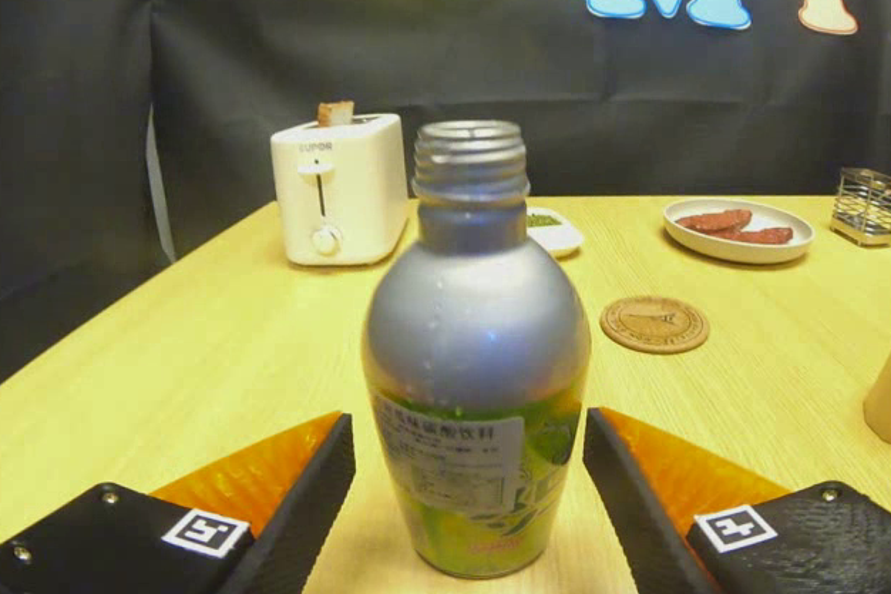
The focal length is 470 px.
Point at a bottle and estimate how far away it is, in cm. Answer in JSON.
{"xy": [476, 352], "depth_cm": 9.9}
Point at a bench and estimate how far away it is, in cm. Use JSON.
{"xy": [185, 375], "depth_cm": 29.1}
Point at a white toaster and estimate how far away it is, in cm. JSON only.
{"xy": [336, 191], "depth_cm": 43.0}
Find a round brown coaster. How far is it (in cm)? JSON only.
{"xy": [652, 326], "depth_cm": 33.4}
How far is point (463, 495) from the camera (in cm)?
11.4
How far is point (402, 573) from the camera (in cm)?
15.0
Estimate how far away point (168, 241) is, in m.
0.814
